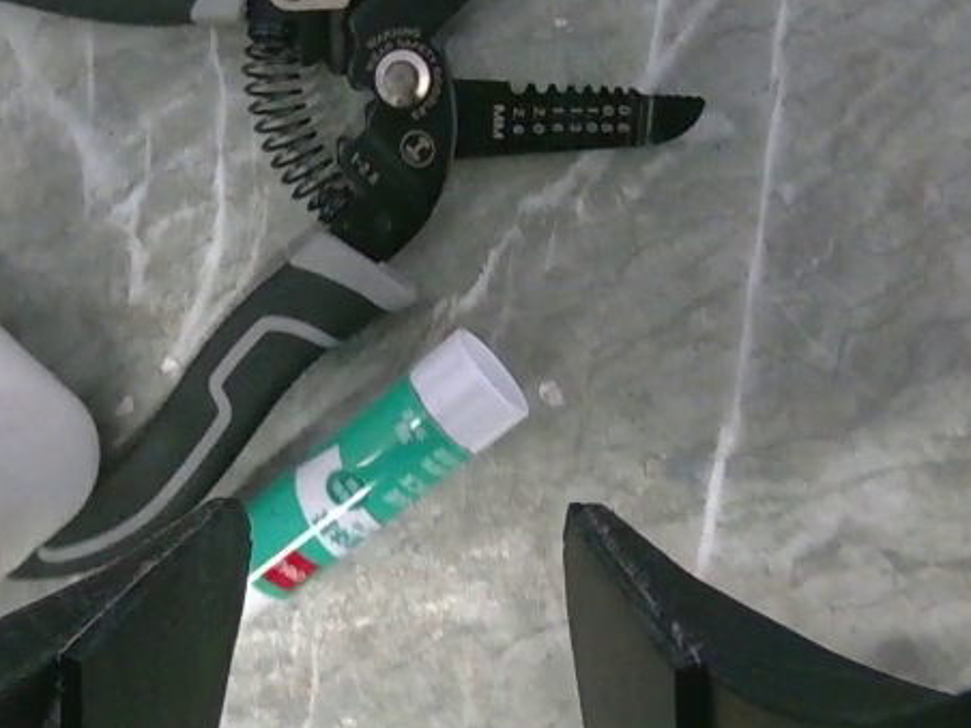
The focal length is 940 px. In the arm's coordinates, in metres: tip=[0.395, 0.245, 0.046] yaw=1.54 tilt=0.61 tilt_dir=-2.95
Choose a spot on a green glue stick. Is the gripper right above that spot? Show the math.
Green glue stick: at (385, 464)
Where the gripper would land: (425, 483)
Offset right in the picture ≈ -0.007 m
Offset up in the picture ≈ 0.004 m
Picture right, in the arm's axes = (cos(yaw), sin(yaw)) = (cos(1.54), sin(1.54)) = (0.031, 1.000)
Picture up, in the arm's axes = (-sin(yaw), cos(yaw)) = (-1.000, 0.031)
Move = offset right · picture right + offset up · picture up = -0.007 · (0.031, 1.000) + 0.004 · (-1.000, 0.031) = (-0.004, -0.007) m
Goal = tip + move = (0.395, 0.245) + (-0.004, -0.007) = (0.391, 0.238) m
Length of the move = √((-0.004)² + (-0.007)²) = 0.008 m
Lined up (within 0.02 m)? 0.008 < 0.02, so yes
